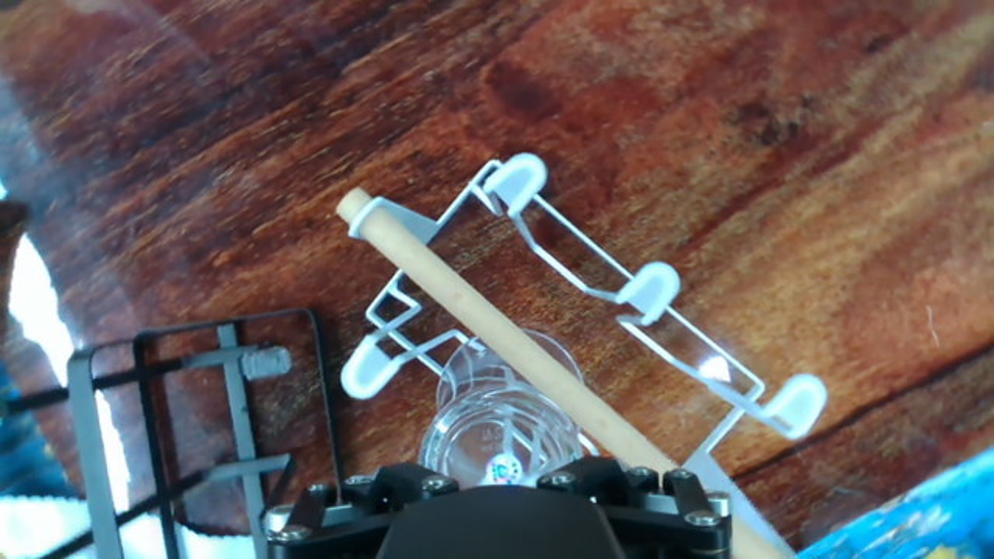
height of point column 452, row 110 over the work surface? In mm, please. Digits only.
0
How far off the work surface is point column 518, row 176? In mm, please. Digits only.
165
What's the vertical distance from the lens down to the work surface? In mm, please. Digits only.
475
